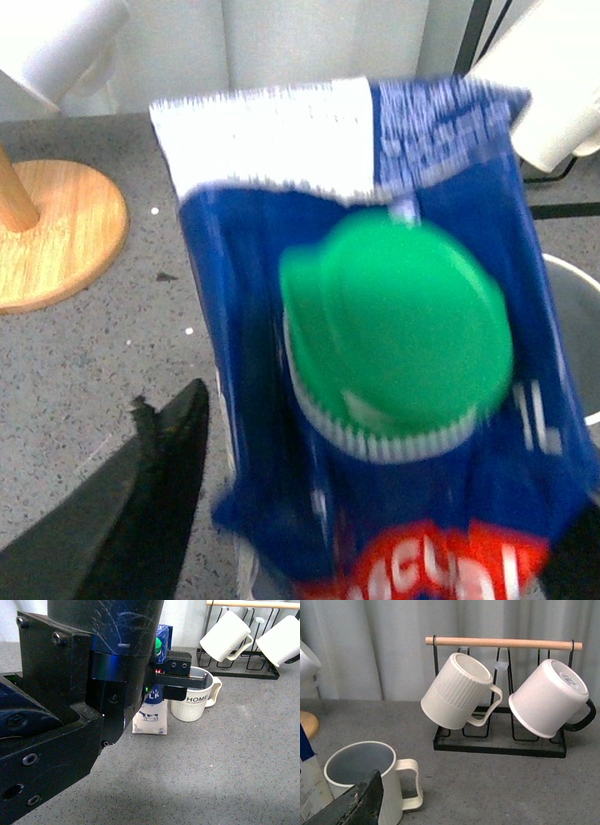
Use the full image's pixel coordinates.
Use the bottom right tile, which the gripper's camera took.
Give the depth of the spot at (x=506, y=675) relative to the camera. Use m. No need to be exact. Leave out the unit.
0.54
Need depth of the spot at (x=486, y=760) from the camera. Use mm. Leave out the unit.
534
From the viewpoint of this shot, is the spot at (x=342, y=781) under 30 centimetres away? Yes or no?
no
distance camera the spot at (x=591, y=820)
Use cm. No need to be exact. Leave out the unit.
42
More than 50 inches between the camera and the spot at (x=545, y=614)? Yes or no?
no
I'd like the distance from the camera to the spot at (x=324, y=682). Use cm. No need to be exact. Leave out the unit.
72
